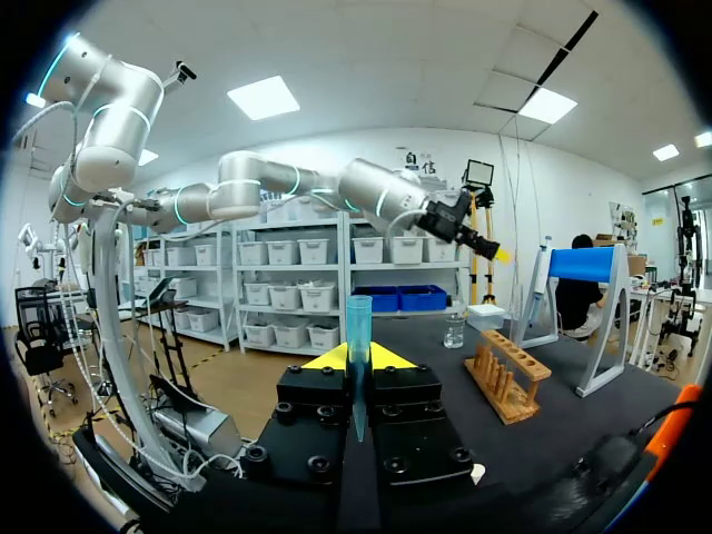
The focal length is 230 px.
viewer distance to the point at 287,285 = 2.2 m.
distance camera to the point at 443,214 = 0.4 m.
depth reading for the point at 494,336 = 0.4 m.
